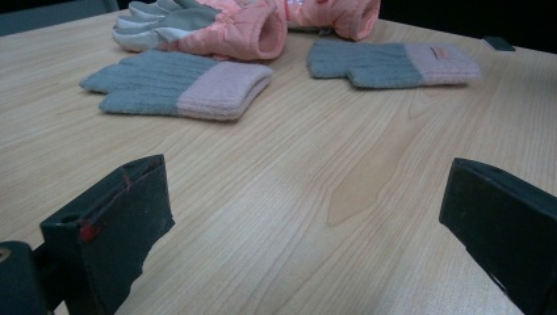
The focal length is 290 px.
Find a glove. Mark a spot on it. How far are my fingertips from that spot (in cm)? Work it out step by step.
Where the fingertips would meet: pixel (304, 174), depth: about 11.2 cm
Glove: pixel (159, 83), depth: about 24.3 cm
Ahead = object depth - fingertip depth = 24.3 - 11.2 = 13.1 cm
Right of the fingertips: about -11.1 cm
Down from the fingertips: about -7.0 cm
Total distance = sqrt(ahead^2 + right^2 + down^2) = sqrt(13.1^2 + (-11.1)^2 + (-7.0)^2) = 18.5 cm
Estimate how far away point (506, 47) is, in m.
0.343
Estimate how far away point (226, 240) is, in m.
0.140
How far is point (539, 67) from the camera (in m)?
0.300
